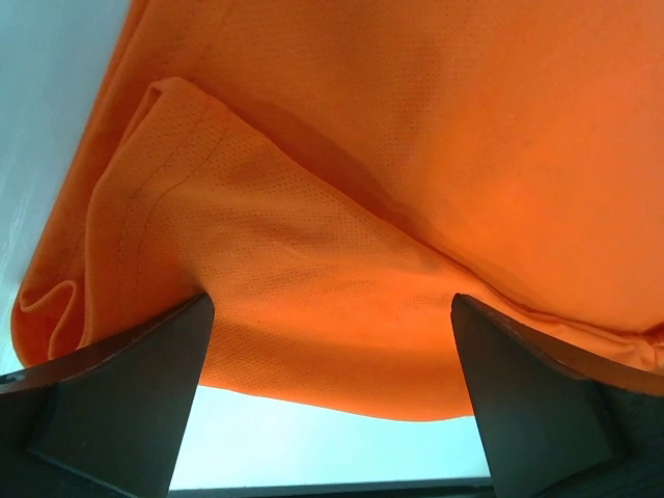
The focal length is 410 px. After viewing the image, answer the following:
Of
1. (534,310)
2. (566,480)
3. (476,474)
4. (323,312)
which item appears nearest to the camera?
(566,480)

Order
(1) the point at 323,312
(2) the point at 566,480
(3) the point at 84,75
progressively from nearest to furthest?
(2) the point at 566,480 → (3) the point at 84,75 → (1) the point at 323,312

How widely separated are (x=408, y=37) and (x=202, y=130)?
0.205 ft

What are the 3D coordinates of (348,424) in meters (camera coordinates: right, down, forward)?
(0.013, 0.106, 0.255)

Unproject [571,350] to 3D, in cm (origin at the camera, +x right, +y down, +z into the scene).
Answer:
(5.5, 2.1, 9.0)

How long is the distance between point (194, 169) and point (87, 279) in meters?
0.04

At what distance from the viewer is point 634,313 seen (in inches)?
9.42

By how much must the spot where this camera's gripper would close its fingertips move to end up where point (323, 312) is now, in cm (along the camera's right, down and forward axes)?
(0.0, 0.5, 1.7)

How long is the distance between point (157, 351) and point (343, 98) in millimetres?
88

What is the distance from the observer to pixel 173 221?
121mm

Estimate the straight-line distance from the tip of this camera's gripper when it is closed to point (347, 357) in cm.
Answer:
5.0

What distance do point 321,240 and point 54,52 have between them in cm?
8.5

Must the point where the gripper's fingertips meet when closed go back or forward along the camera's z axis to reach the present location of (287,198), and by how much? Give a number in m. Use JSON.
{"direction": "back", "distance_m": 0.025}

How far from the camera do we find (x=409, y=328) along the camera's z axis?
19.1 cm

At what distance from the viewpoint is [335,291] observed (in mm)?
160

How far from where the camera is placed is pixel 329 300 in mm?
162

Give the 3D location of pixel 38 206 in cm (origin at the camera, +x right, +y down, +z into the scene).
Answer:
(-8.2, -1.5, 11.4)

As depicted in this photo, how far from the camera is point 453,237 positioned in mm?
167

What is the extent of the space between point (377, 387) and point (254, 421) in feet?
0.23

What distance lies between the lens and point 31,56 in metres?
0.09

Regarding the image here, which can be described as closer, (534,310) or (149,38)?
(149,38)

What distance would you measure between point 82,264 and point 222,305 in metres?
0.05

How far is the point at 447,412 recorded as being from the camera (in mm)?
223

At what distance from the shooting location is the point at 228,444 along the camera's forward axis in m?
0.23

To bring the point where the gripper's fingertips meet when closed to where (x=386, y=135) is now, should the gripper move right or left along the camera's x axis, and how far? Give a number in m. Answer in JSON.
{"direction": "right", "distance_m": 0.021}

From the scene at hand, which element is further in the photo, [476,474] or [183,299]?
[476,474]
